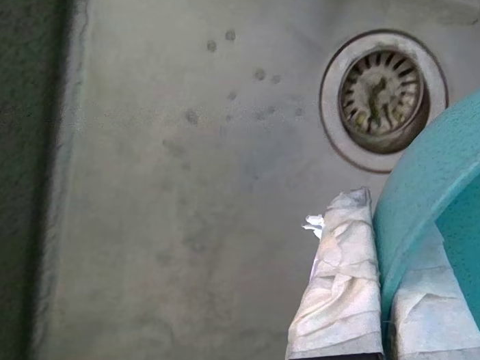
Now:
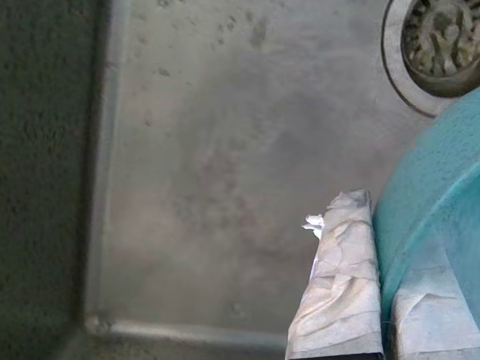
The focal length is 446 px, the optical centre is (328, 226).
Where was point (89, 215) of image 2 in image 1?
[40, 276]
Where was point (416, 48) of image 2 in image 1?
[352, 111]
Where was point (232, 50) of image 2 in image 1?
[182, 116]
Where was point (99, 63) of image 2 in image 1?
[53, 131]
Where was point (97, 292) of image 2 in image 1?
[45, 353]
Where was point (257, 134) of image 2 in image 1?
[207, 193]
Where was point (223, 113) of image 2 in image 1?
[173, 174]
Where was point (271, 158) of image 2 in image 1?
[221, 214]
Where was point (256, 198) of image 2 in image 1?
[207, 253]
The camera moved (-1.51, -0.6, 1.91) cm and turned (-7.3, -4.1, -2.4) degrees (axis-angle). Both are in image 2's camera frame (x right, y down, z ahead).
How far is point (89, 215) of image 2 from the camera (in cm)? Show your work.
In image 1: (40, 276)
Lens distortion: small
With the camera's turn undone = (40, 276) rotated by (7.3, 4.1, 2.4) degrees = (84, 207)
Disparity in y = 207 - 215 = -8 px, too small to triangulate
Estimated depth ≈ 30.8 cm
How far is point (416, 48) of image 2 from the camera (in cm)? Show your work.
In image 1: (352, 111)
Lens distortion: small
With the camera's turn undone = (352, 111) rotated by (7.3, 4.1, 2.4) degrees = (392, 49)
Disparity in x = 392 - 416 = -24 px
Pixels from centre = 392 - 328 = 64 px
Depth = (focal length * move right - pixels from centre * move ahead) / disparity = (446 * (-1.51) - 64 * 1.91) / (-24) = (-673.46 - 122.24) / (-24) = -795.7 / (-24) = 33.2 cm
